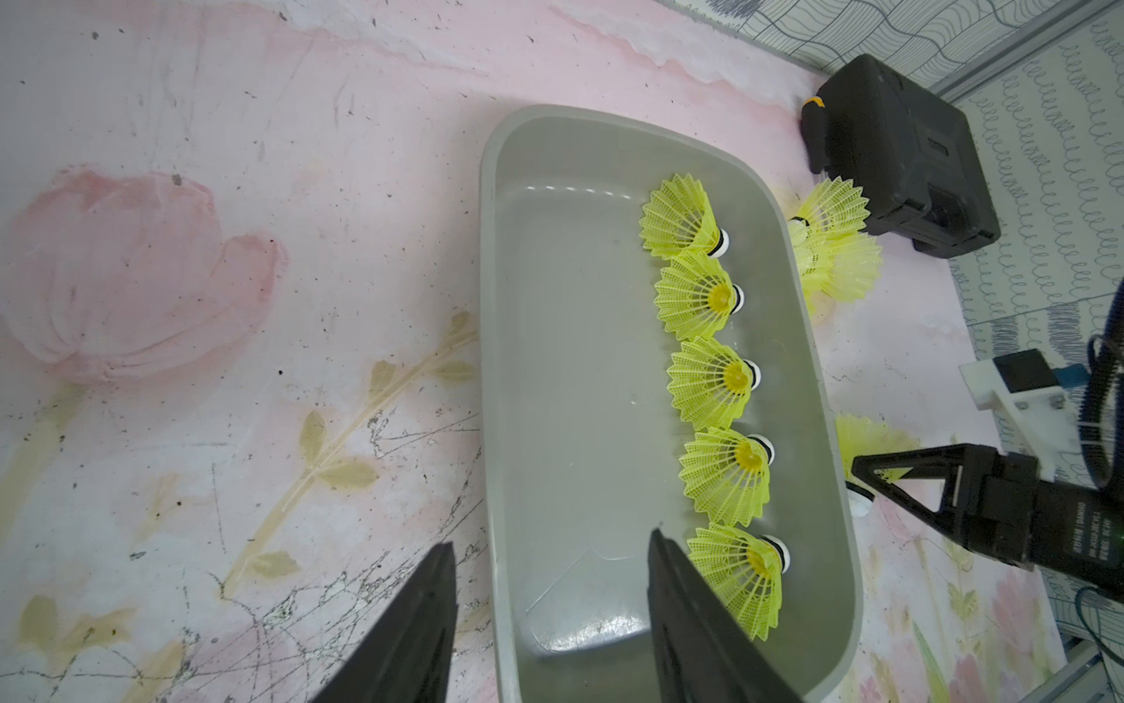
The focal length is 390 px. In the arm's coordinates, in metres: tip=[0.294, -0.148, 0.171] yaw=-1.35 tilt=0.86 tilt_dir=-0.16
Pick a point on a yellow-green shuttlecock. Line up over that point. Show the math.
Yellow-green shuttlecock: pixel (700, 299)
Going straight down, the gripper lands at: (447, 513)
Error right in the image: about 0.183 m
Error up in the image: about 0.147 m
Image right, in the arm's axes = (cos(yaw), sin(yaw)) = (cos(-1.35), sin(-1.35)) = (0.219, -0.976)
Image up, in the arm's axes = (-sin(yaw), cos(yaw)) = (0.976, 0.219)
Move = error right * image right + error up * image up = 0.183 * (0.219, -0.976) + 0.147 * (0.976, 0.219) = (0.184, -0.146) m
Target = tip + move = (0.294, -0.148) + (0.184, -0.146) = (0.478, -0.294) m
Length of the move = sqrt(0.184^2 + (-0.146)^2) = 0.235 m
Lined up before moving (within 0.02 m)? 0.235 >= 0.02, so no
